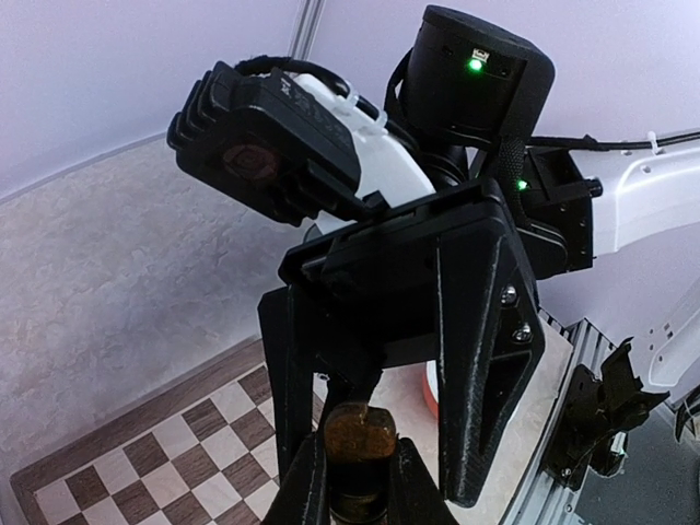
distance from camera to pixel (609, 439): 43.5 cm
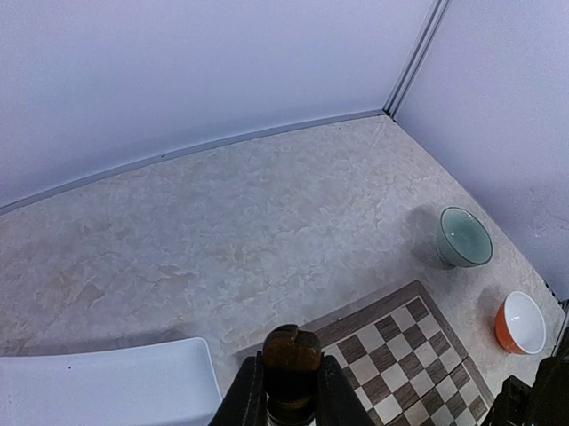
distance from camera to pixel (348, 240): 48.9 cm
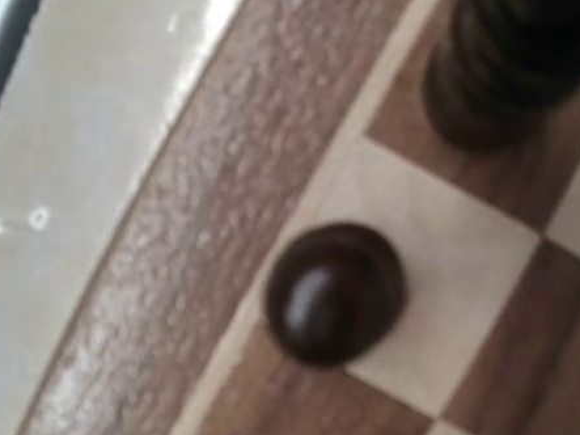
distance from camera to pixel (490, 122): 7.6 cm
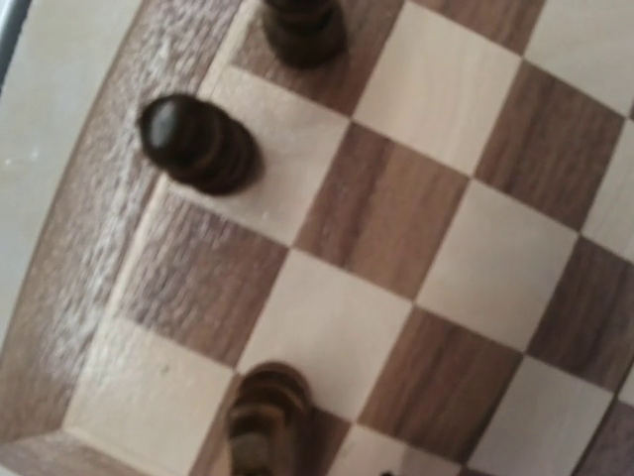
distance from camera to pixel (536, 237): 10.9 cm
